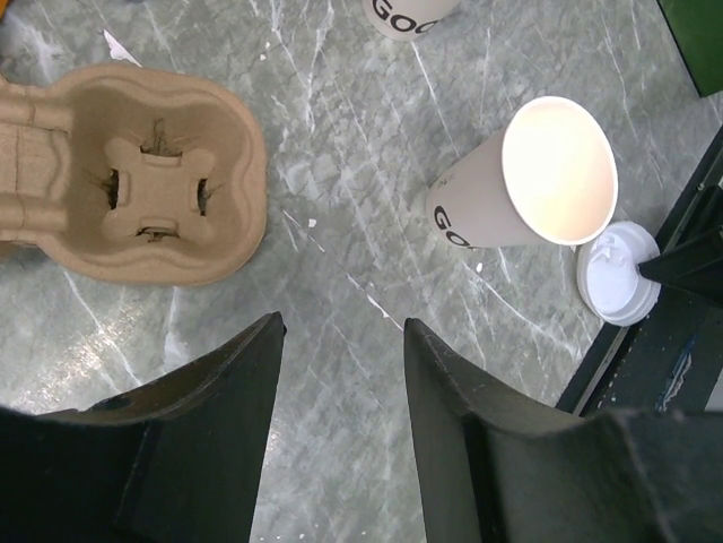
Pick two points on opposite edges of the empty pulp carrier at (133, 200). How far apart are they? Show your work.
Actual size ≈ 10.5 cm
Edges: (133, 67), (133, 283)
Size in pixels = 283 − 67 = 216 px
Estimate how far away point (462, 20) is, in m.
0.378
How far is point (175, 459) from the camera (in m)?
0.067
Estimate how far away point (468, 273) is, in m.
0.356
